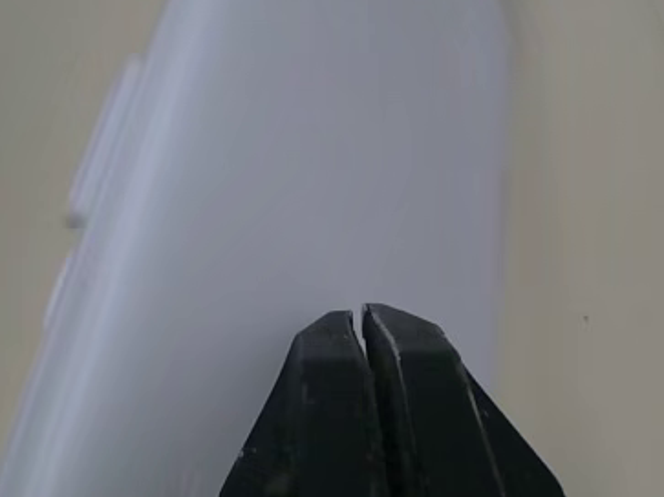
camera depth of the spot at pixel (443, 406) = 69 mm
camera distance the spot at pixel (529, 110) minus the spot at pixel (529, 486) = 129 mm
depth to the spot at pixel (467, 474) = 63 mm
estimated depth of the spot at pixel (447, 421) = 67 mm
range to the spot at pixel (478, 406) = 70 mm
the spot at pixel (288, 454) distance to camera = 65 mm
